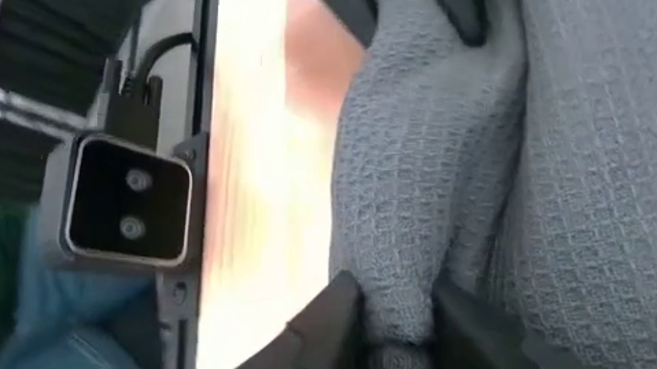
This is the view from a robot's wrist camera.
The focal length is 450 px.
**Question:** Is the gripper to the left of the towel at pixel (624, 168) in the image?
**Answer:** yes

